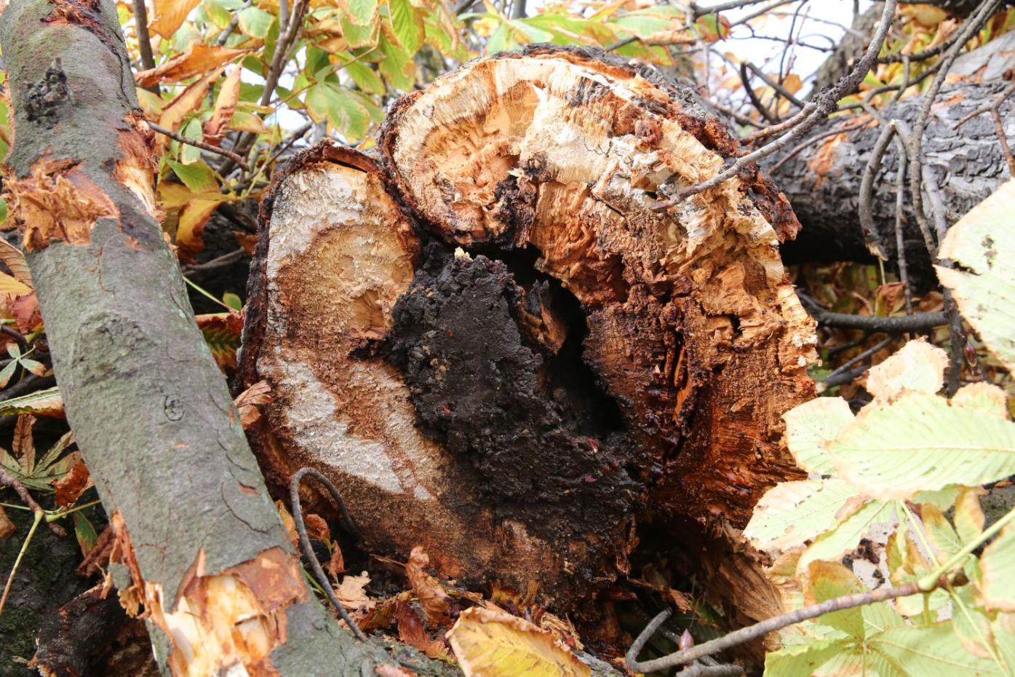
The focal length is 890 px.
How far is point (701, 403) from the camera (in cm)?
76.9
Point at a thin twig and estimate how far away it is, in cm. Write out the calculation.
Location: (308, 541)
Opposite edges: (303, 468), (360, 640)
Span in pixels = √((360 − 303)² + (640 − 468)²) = 181 px
Physical span ≈ 13.9 cm
Distance from the camera = focal length × physical span ÷ span in pixels = 890 × 13.9 ÷ 181 = 68.3 cm
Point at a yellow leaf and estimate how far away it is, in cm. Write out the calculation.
Location: (188, 64)
Opposite edges: (134, 81), (244, 50)
Span in pixels = √((244 − 134)² + (81 − 50)²) = 114 px
Physical span ≈ 12.0 cm
Distance from the camera = focal length × physical span ÷ span in pixels = 890 × 12.0 ÷ 114 = 93.7 cm
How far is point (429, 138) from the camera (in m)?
0.771
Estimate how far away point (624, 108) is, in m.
0.723
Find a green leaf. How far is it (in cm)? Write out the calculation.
Location: (799, 512)
Opposite edges: (744, 534), (856, 491)
Span in pixels = √((856 − 744)² + (534 − 491)²) = 120 px
Physical span ≈ 7.4 cm
Distance from the camera = focal length × physical span ÷ span in pixels = 890 × 7.4 ÷ 120 = 54.9 cm
